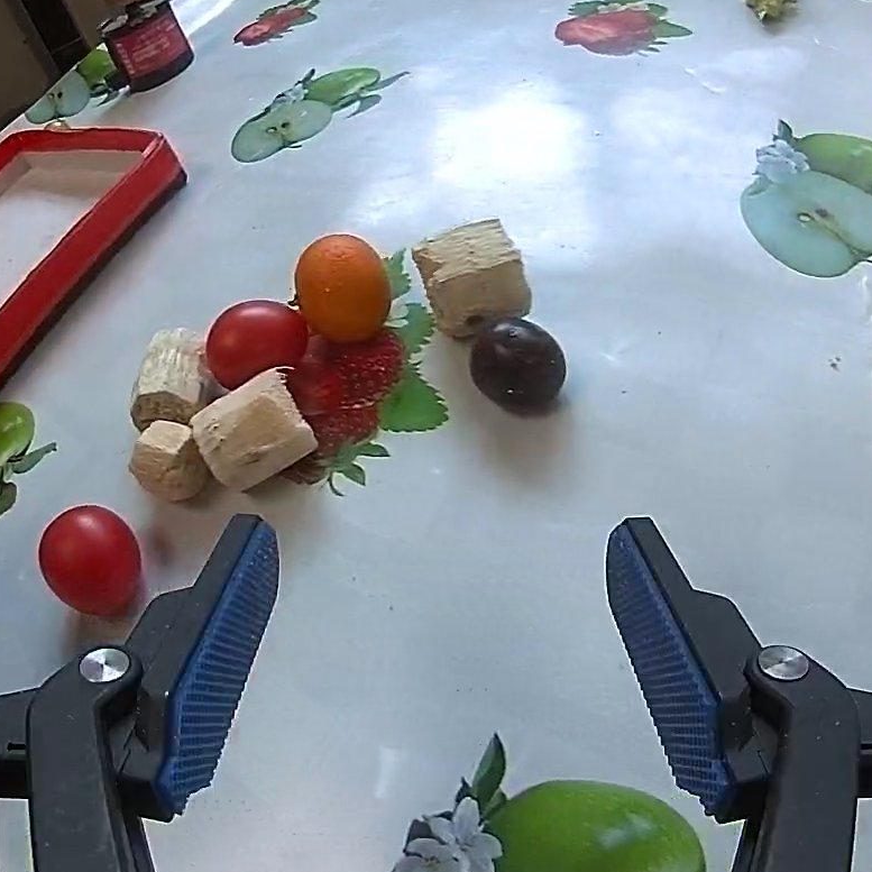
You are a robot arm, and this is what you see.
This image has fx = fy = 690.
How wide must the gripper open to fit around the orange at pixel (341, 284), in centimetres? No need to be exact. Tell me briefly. The width of the orange at pixel (341, 284) is 3 cm.
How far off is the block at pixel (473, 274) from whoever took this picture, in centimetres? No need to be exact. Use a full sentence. The range from the camera to the block at pixel (473, 274) is 20 cm.
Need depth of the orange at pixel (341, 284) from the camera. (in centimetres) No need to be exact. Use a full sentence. The camera sees the orange at pixel (341, 284) at a depth of 21 cm.
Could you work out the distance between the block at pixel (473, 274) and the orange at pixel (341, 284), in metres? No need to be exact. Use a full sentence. The distance separating the block at pixel (473, 274) and the orange at pixel (341, 284) is roughly 0.04 m.
